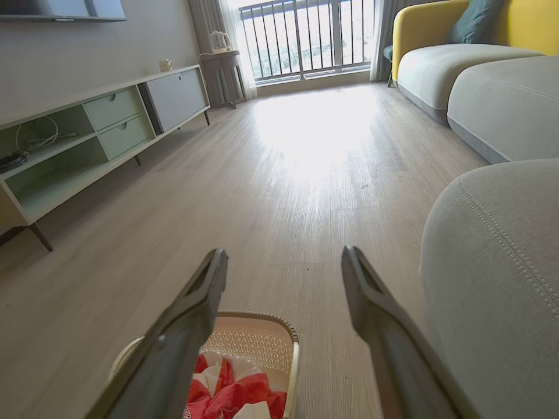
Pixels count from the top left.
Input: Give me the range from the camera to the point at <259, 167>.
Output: ~1591 mm
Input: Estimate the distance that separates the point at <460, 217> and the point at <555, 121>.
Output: ~634 mm
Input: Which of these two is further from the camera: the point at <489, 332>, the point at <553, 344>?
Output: the point at <489, 332>
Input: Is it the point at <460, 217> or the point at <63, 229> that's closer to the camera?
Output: the point at <460, 217>
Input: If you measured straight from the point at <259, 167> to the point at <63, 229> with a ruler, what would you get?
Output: ~1002 mm
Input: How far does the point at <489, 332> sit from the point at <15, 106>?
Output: ~2018 mm
